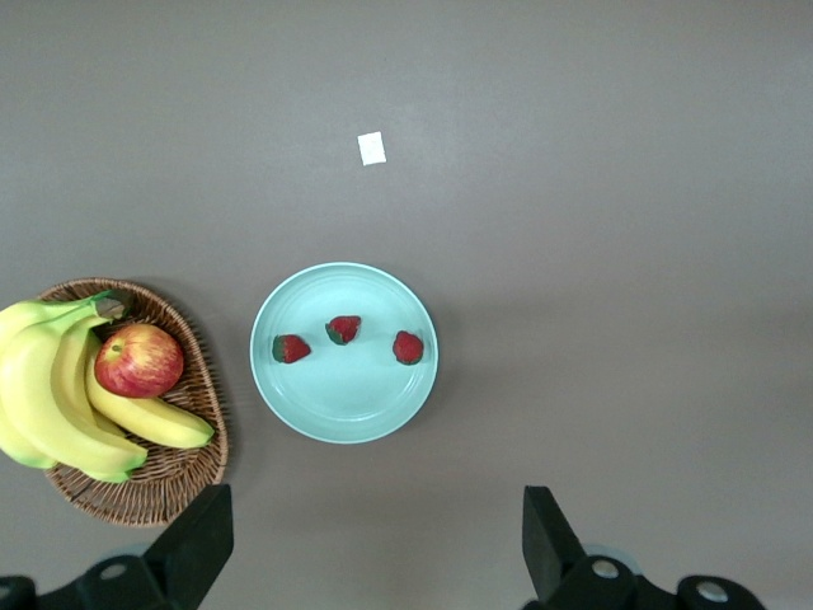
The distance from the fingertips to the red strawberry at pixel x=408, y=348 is 34.3 cm.
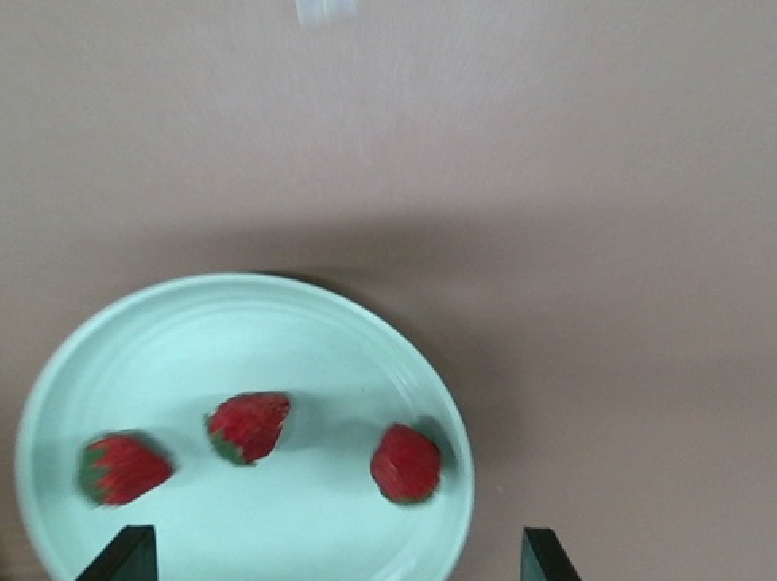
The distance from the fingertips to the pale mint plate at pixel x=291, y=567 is 15.6 cm.
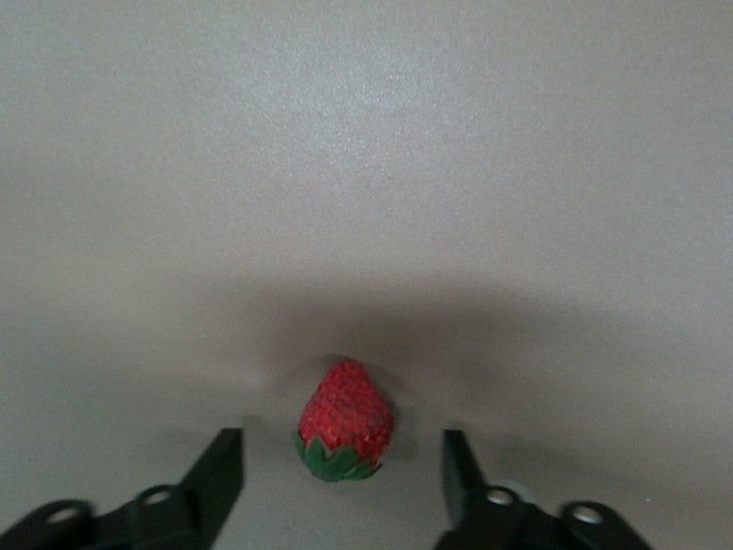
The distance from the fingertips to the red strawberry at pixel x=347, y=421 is 2.8 cm.
